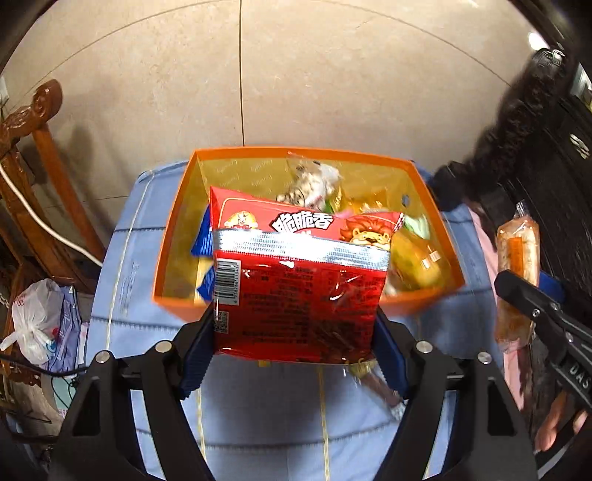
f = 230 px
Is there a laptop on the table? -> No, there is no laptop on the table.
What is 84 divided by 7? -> 84 divided by 7 is 12.
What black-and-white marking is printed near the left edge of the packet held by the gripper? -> A barcode
Let me know the depth of the orange box at (178,222). Measure in cm. -> 25.8 centimeters
Camera-to-red snack packet at (296,289) range in cm? -> 10.4 centimeters
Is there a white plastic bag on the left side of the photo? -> Yes, there is.
How far back from the lens is the blue quilted cloth at (259,426) in cm? -> 20.9 centimeters
